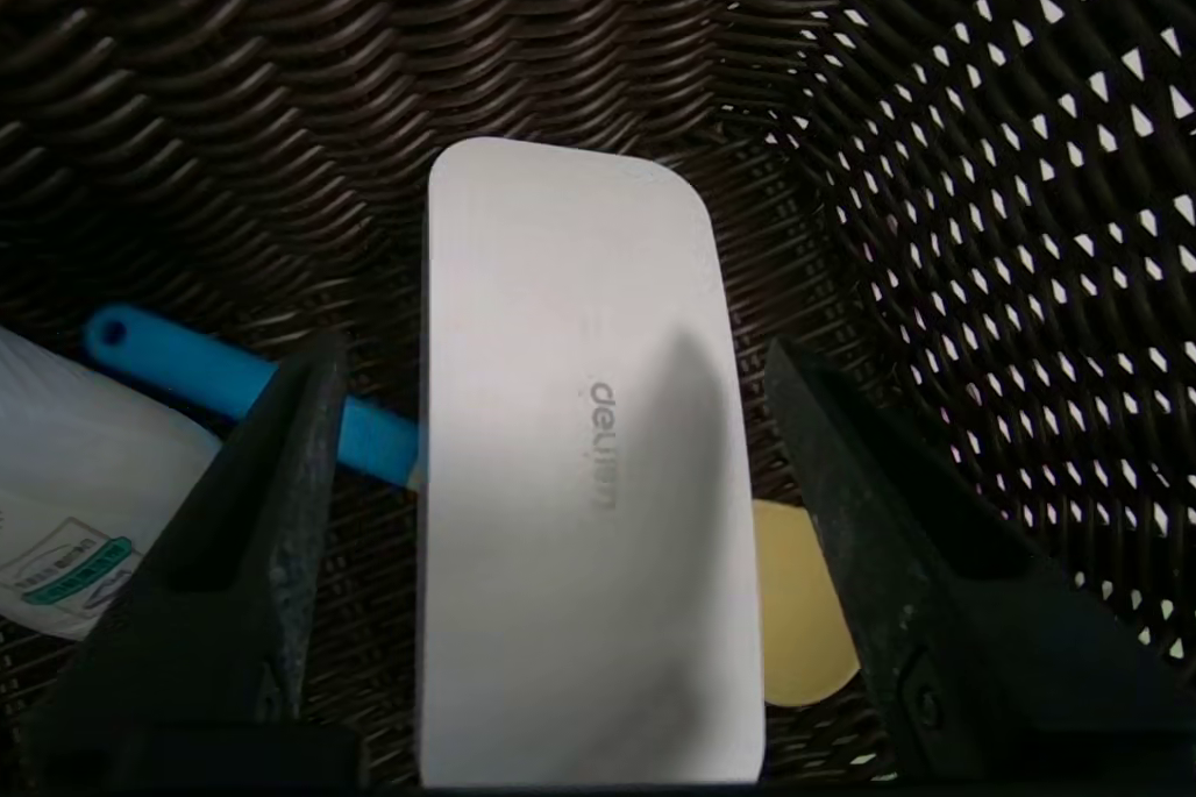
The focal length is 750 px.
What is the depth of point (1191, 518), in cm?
13.0
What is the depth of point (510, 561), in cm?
12.6
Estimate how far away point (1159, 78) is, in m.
0.113
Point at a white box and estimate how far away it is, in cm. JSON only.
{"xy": [584, 475], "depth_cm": 13.0}
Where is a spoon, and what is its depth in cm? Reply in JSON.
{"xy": [225, 381], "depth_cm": 16.7}
